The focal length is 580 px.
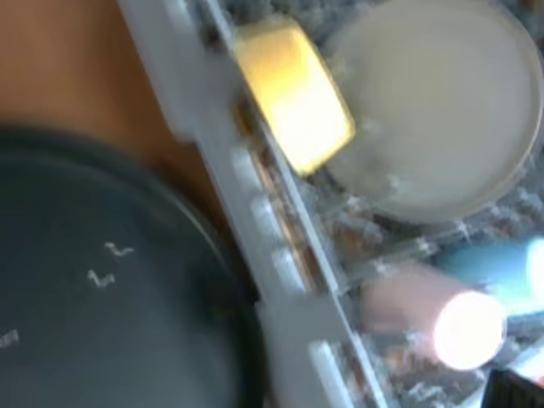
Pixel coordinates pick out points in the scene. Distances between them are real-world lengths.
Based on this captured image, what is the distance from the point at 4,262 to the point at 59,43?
0.183 meters

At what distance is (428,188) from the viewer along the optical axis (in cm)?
49.6

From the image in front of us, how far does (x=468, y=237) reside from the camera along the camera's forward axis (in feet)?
1.913

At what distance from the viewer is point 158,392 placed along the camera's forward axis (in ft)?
1.316

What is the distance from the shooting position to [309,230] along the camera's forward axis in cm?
39.3

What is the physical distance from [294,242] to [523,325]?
1.082ft

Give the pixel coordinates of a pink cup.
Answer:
(437, 318)

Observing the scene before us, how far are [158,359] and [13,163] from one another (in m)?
0.174

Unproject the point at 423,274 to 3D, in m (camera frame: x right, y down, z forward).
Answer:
(0.120, 0.057, 0.479)

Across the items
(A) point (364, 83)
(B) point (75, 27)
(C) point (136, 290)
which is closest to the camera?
(C) point (136, 290)

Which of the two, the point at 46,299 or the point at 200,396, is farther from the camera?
the point at 200,396

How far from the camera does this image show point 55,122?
0.418 m

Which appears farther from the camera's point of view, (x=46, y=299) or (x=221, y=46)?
(x=221, y=46)

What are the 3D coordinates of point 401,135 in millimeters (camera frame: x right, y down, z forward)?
(109, -59, 504)

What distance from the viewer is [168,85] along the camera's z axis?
465mm

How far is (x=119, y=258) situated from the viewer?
0.412 metres

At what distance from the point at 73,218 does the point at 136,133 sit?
0.305ft

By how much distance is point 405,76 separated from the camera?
488 mm

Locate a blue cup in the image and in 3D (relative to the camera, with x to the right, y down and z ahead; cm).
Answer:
(506, 271), at (19.0, 5.5, 49.4)
